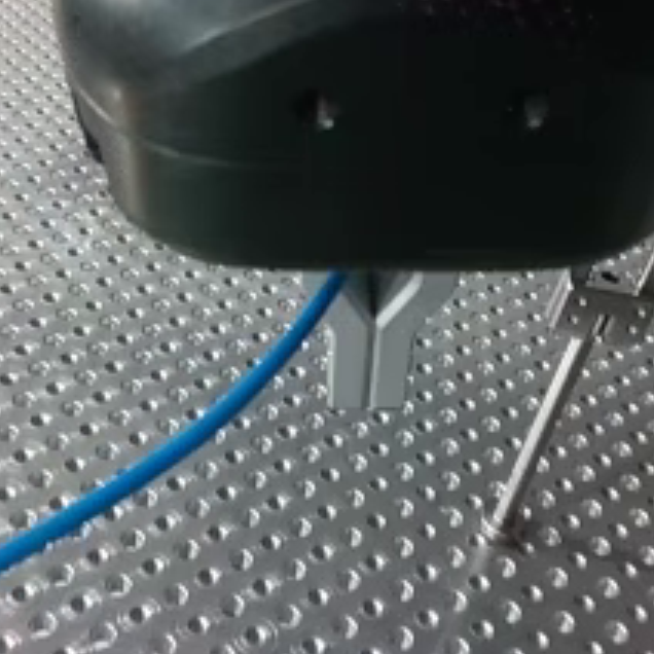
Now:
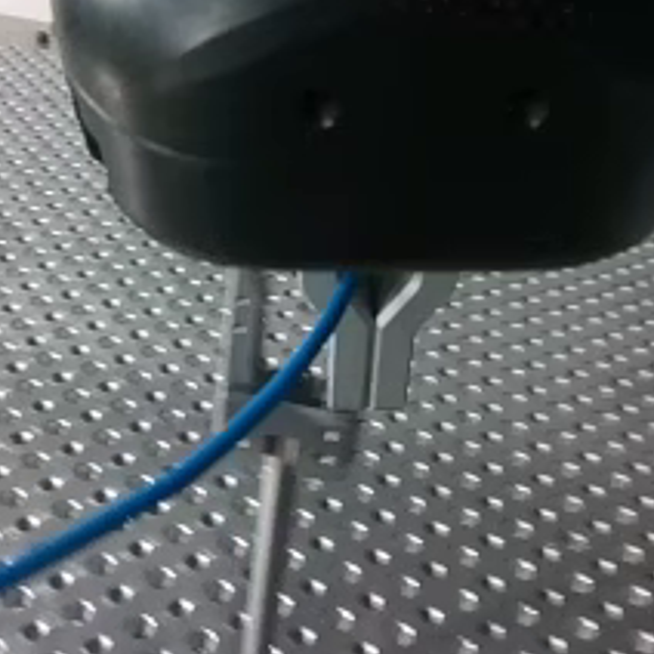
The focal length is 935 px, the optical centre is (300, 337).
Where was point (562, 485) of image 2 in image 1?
out of view
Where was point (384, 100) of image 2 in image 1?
on the gripper
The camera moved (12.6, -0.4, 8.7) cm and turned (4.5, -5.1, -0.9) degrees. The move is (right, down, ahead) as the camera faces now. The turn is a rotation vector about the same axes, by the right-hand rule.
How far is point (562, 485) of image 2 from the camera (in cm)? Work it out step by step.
Same point in image 1: out of view, so can't triangulate
Estimated depth ≈ 37.2 cm
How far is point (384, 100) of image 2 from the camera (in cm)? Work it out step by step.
Same point in image 1: it moves with the camera, so can't triangulate
Estimated depth ≈ 7.6 cm
